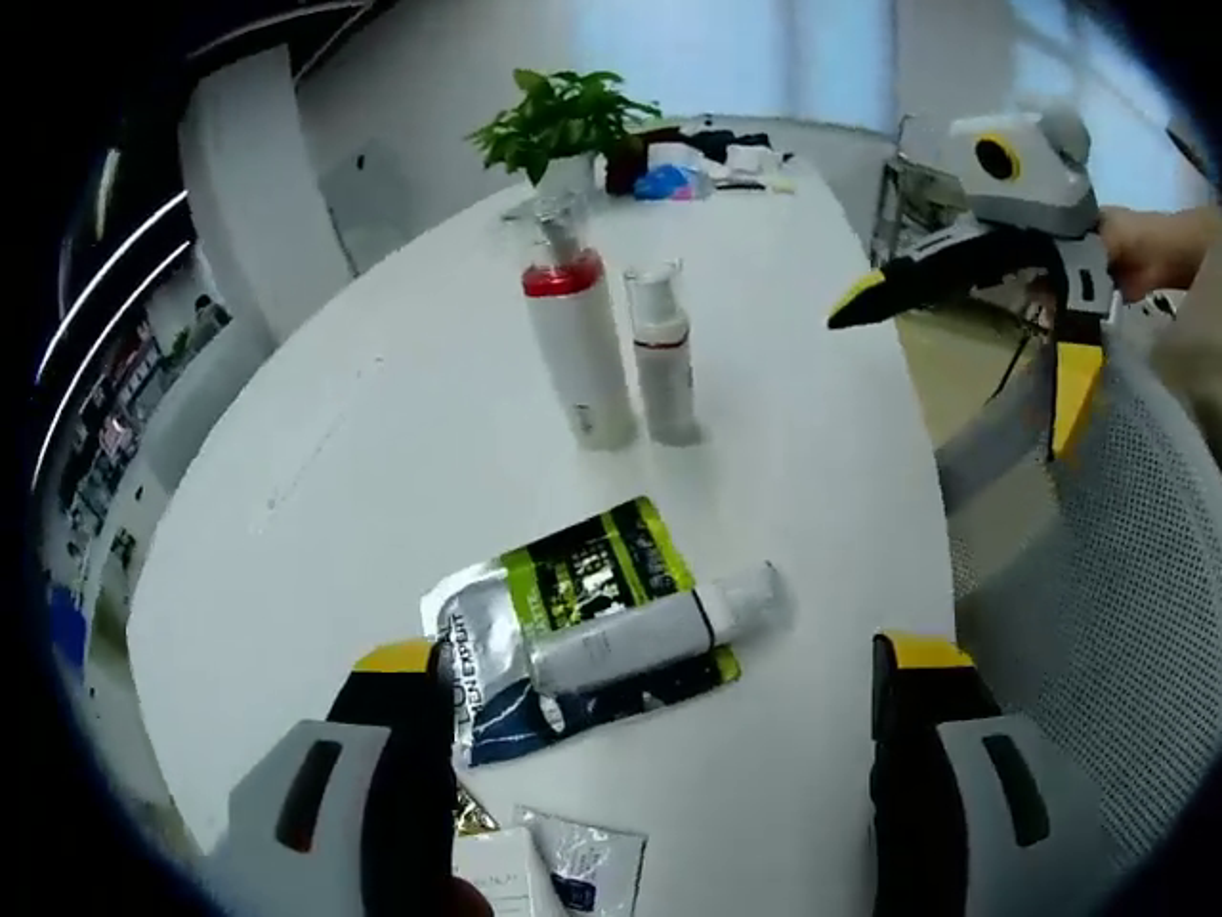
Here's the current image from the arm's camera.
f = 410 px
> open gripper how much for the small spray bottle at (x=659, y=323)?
about 2.9 centimeters
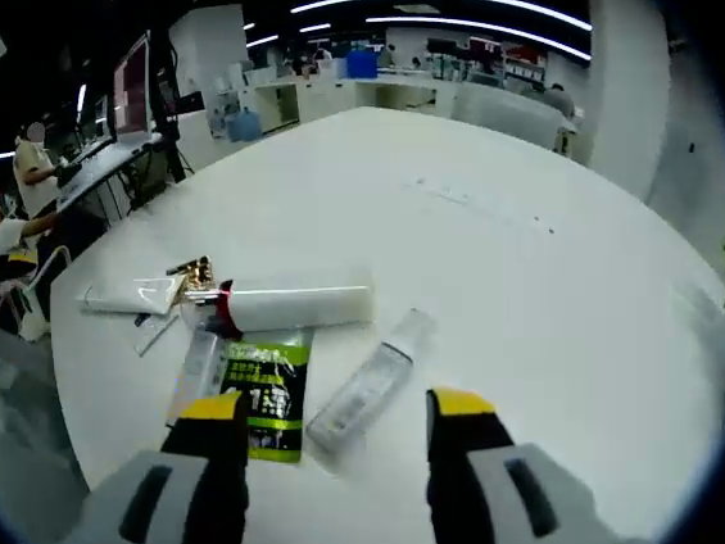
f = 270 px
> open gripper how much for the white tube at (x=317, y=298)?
about 4.4 centimeters
